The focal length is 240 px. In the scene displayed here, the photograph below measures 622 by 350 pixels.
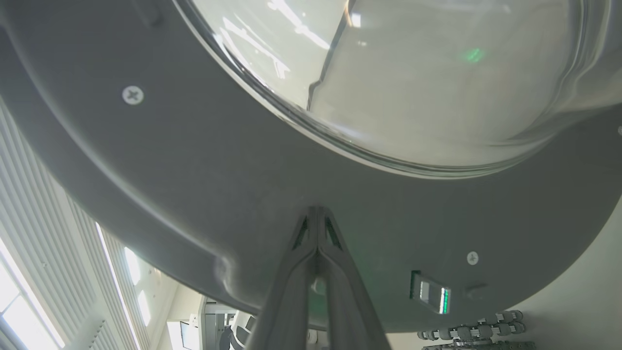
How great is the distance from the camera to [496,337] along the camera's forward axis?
0.38 metres

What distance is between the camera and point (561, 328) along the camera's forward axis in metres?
0.36

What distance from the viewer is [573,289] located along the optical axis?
36.4 cm

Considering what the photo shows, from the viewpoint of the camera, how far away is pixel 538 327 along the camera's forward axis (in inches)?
15.24
